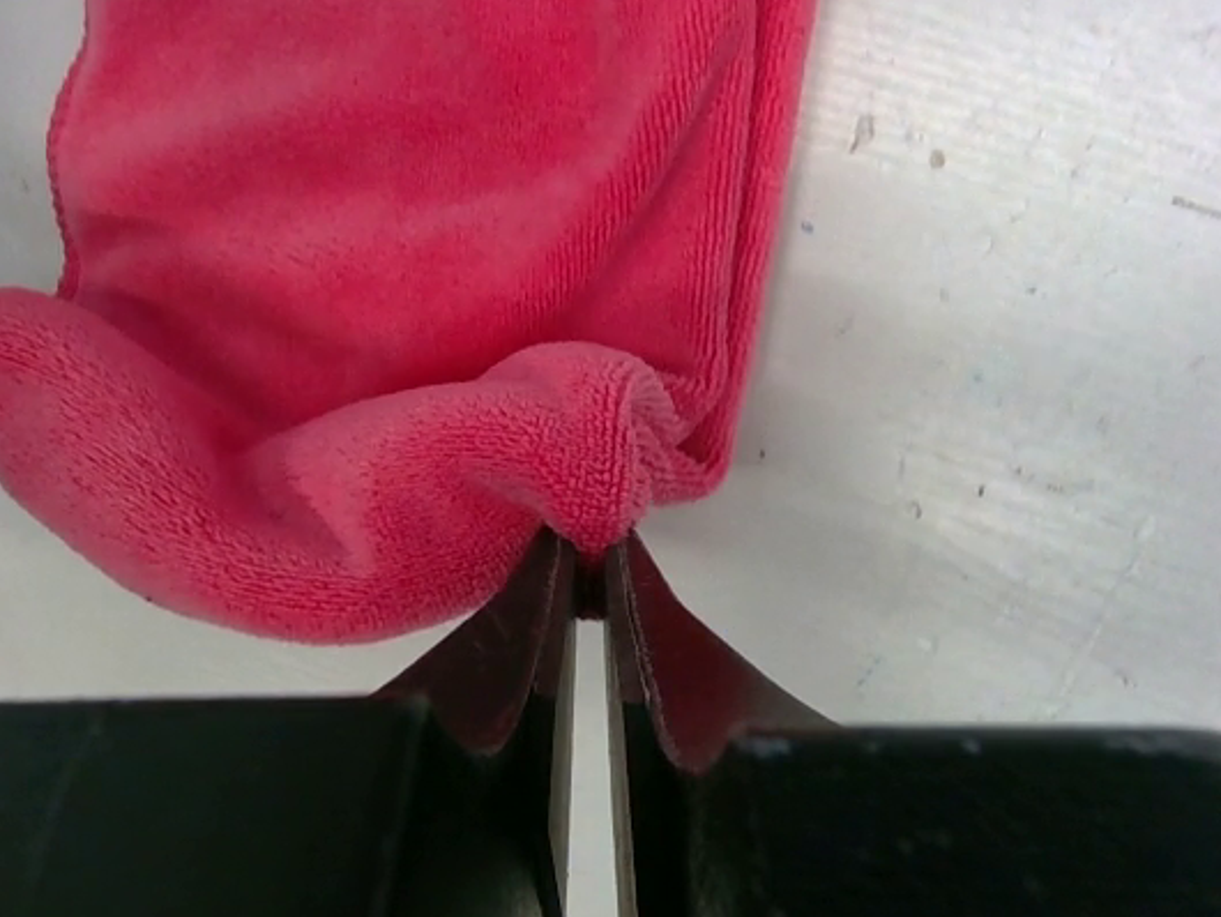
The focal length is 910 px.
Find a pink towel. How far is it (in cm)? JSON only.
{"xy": [420, 150], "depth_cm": 18.6}
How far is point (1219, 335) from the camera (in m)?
0.172
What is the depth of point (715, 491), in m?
0.201
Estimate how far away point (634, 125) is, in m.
0.169
